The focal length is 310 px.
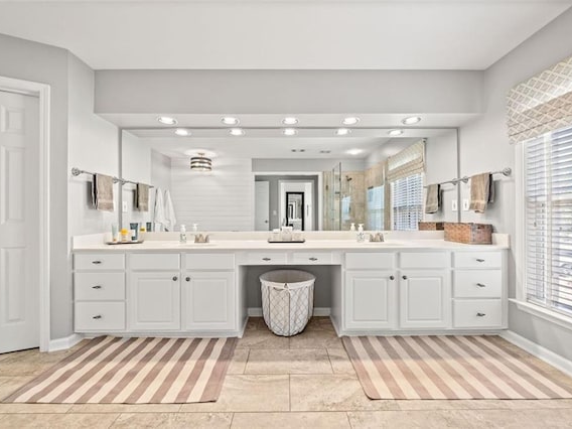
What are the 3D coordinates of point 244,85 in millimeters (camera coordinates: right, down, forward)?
(-362, -1124, 2735)

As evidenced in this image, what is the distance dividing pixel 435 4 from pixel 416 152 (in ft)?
4.51

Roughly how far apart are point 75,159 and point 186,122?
3.13 ft

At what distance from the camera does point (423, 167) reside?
305 centimetres

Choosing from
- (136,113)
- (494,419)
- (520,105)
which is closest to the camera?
(494,419)

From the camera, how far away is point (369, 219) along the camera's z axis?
10.1ft

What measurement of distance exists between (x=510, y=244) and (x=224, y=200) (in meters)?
2.51

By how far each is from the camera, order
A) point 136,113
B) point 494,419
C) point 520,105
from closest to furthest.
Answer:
point 494,419
point 520,105
point 136,113

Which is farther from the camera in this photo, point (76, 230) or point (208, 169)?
point (208, 169)

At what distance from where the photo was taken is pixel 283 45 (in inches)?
92.6

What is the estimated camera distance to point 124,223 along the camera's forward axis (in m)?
3.14

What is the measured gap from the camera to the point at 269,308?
2.71 metres

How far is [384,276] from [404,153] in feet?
4.14

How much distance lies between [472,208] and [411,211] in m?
0.53

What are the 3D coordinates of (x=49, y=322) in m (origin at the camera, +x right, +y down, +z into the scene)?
(-1.80, 0.83, 2.43)

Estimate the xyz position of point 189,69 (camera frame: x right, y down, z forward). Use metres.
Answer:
(-0.83, -1.25, 2.73)

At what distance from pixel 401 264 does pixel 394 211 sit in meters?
0.66

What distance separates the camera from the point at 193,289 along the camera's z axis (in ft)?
8.42

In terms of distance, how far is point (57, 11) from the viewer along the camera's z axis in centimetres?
204

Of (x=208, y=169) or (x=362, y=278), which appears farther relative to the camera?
(x=208, y=169)

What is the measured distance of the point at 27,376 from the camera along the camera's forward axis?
2075 mm

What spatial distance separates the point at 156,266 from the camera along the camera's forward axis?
256cm
